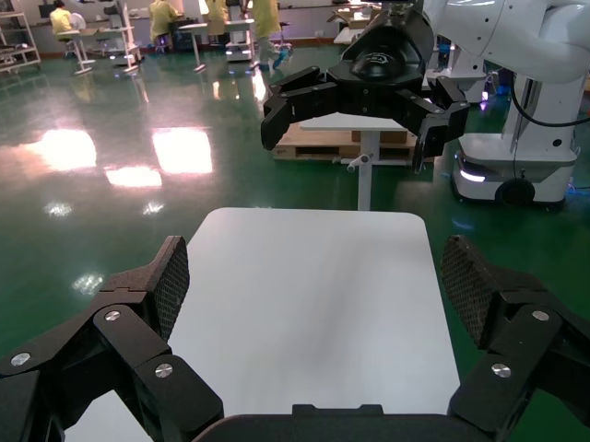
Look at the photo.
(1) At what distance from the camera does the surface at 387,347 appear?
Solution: 23.8 inches.
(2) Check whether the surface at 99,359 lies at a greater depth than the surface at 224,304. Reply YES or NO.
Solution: NO.
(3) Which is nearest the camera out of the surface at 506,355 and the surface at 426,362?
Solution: The surface at 506,355.
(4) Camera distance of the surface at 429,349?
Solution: 23.7 inches.
